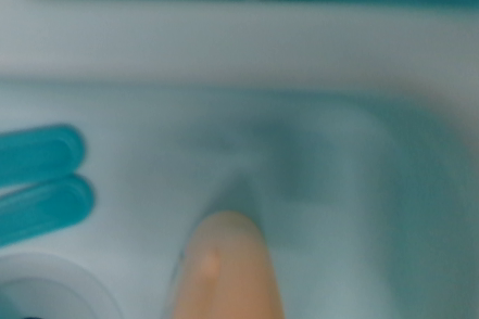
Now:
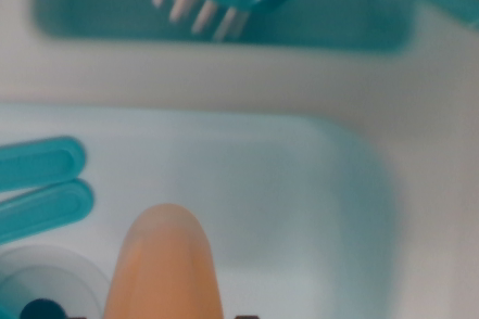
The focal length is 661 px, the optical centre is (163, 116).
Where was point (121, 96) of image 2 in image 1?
[132, 67]
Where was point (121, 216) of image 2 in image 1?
[125, 219]
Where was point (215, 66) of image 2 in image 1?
[253, 30]
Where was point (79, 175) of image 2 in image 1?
[78, 170]
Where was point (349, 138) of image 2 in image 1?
[416, 122]
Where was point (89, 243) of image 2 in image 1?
[88, 251]
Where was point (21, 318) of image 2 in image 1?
out of view
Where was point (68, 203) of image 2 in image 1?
[63, 204]
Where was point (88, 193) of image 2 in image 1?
[88, 192]
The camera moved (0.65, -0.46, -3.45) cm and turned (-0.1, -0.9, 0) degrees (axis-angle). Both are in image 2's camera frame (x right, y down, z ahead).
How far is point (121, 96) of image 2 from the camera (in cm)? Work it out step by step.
Match in image 1: (132, 67)
Lens distortion: small
Without the rotation = (132, 67) rotated by (0.1, 0.9, 0) degrees = (142, 66)
Shift in y = 66 - 96 = -30 px
Pixels from centre = 66 - 116 = -50 px
Depth = (focal length * move down - pixels from centre * move ahead) / shift = (661 * (-0.46) - (-50) * (-3.45)) / (-30) = (-304.06 - 172.5) / (-30) = -476.56 / (-30) = 15.9 cm
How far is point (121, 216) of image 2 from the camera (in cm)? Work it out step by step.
Match in image 1: (125, 219)
Lens distortion: small
Without the rotation = (125, 219) rotated by (0.1, 0.9, 0) degrees = (135, 218)
Shift in x = 135 - 121 = 14 px
Pixels from centre = 135 - 163 = -28 px
Depth = (focal length * move right - pixels from centre * move ahead) / shift = (661 * 0.65 - (-28) * (-3.45)) / 14 = (429.65 - 96.6) / 14 = 333.05 / 14 = 23.8 cm
